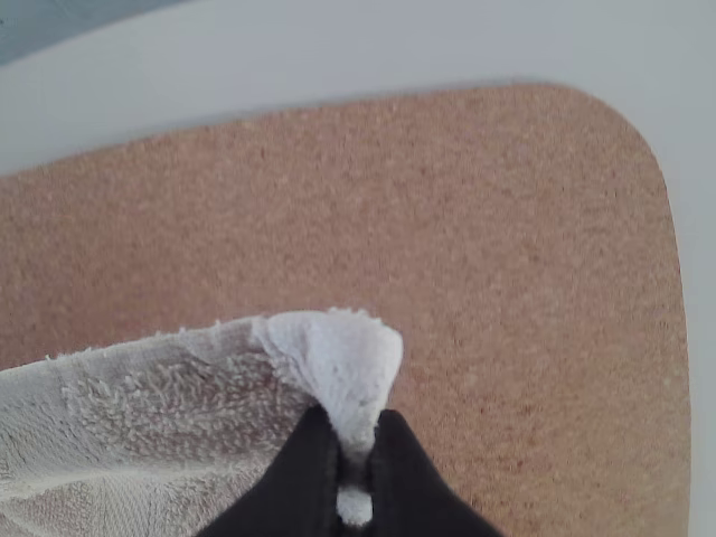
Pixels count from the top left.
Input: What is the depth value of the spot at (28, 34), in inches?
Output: About 7.9 in.
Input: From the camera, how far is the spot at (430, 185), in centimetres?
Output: It's 18.4 cm away.
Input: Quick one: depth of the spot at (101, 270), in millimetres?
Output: Looks like 187 mm.
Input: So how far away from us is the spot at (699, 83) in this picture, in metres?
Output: The depth is 0.186 m.
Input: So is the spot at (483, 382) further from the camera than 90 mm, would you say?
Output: yes
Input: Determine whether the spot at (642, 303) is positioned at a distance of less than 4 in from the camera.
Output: no
